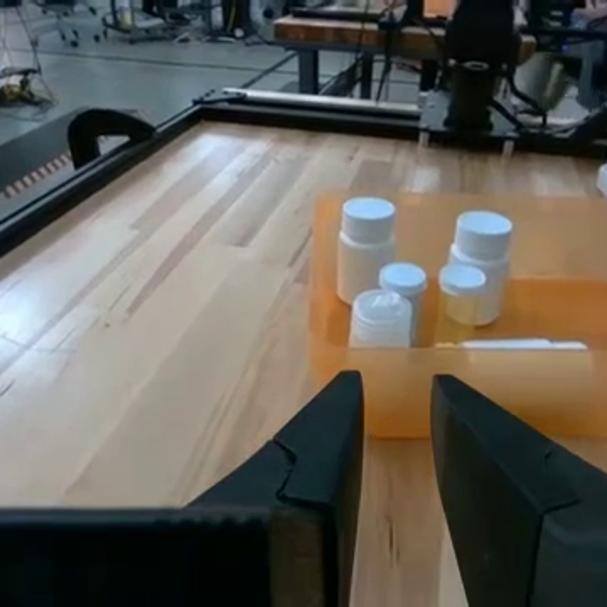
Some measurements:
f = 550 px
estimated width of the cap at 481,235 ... 4 centimeters
